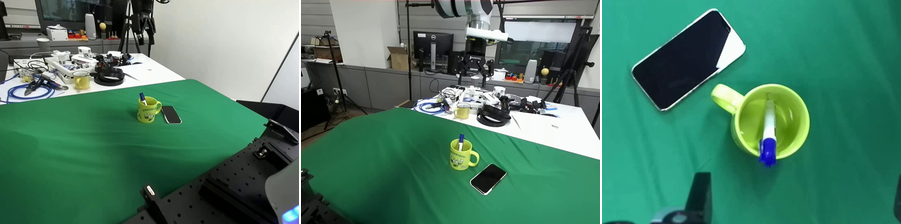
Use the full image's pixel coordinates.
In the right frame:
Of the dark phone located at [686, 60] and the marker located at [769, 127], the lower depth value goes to the marker.
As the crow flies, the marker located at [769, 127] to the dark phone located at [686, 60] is one hundred fifty-six millimetres.
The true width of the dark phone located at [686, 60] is seventy-three millimetres.
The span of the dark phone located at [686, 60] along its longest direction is one hundred forty-nine millimetres.
